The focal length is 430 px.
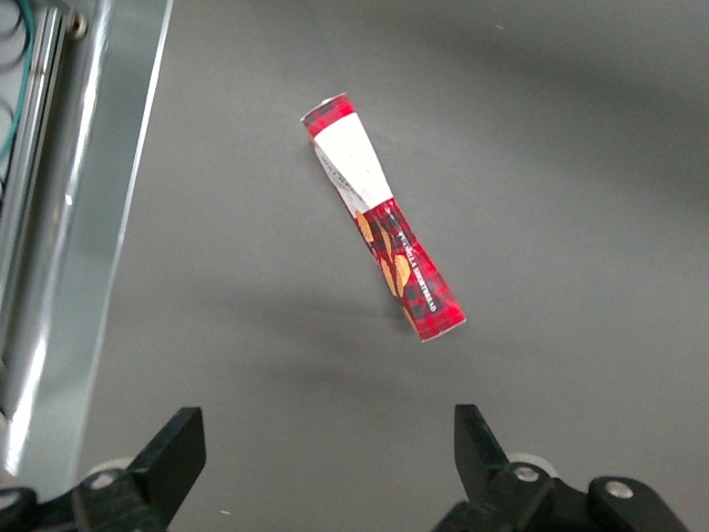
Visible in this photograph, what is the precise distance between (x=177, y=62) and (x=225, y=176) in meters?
0.122

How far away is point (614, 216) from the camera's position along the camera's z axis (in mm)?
450

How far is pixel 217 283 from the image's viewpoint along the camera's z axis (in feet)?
1.509

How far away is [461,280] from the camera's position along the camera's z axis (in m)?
0.459

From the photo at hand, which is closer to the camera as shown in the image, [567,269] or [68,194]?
[567,269]

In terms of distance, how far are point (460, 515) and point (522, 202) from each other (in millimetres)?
415

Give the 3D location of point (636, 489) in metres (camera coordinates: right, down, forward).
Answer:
(0.061, 0.047, 0.093)

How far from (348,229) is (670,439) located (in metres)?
0.429

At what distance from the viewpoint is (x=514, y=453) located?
0.481 metres

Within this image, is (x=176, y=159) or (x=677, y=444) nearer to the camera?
(x=176, y=159)

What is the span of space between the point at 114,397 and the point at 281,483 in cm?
21.1

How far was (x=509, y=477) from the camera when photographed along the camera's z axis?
0.102 metres

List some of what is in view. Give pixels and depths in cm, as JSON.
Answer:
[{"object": "metal rail", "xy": [67, 222], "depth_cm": 124.4}]

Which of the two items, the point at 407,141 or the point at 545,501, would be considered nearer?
the point at 545,501

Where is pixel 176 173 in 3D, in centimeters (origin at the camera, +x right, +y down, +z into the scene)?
(-18.9, -10.2, 44.6)

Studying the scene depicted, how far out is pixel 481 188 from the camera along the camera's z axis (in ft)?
1.468

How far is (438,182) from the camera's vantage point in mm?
447

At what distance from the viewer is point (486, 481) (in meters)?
0.110
